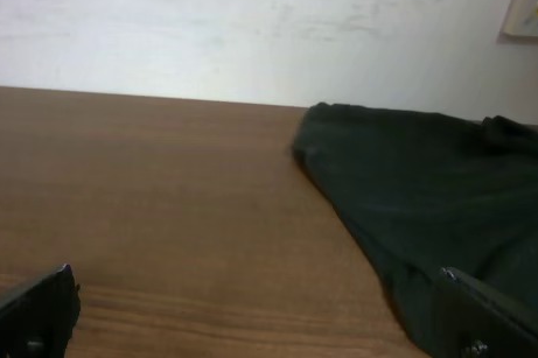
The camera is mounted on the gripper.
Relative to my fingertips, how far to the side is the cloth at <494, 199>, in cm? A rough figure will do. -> Right: 24 cm
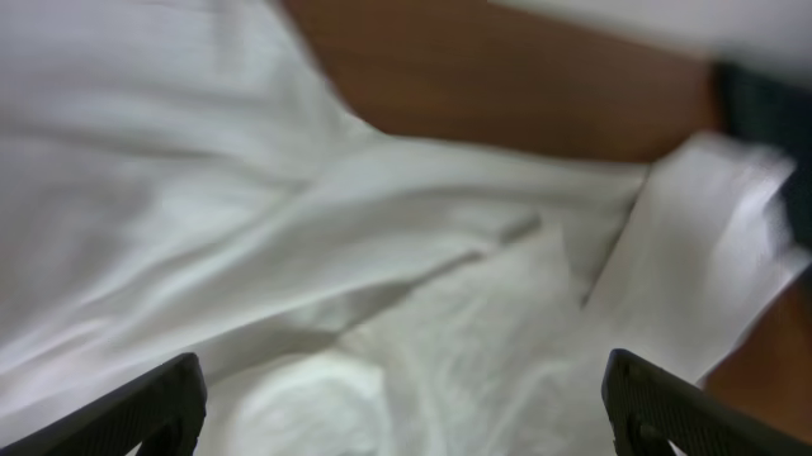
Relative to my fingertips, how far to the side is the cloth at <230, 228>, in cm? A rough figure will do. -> Left: 8 cm
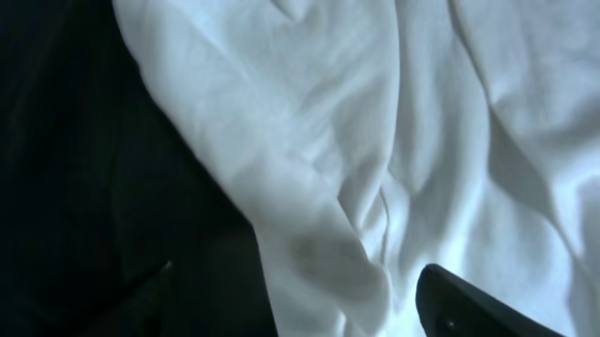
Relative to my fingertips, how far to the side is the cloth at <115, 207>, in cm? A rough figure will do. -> Left: 8 cm
